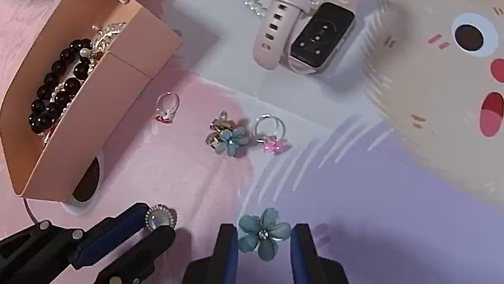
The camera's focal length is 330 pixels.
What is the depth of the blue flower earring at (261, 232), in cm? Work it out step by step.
Actual span ≈ 2.0 cm
Edges: (241, 217), (277, 244)
Span in pixels = √((277 - 241)² + (244 - 217)²) = 45 px
Distance from the camera = focal length · actual span / span in pixels = 330 · 2.0 / 45 = 14.7 cm
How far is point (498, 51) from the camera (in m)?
0.141
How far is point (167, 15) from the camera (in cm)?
23.5
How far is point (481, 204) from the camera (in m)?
0.132
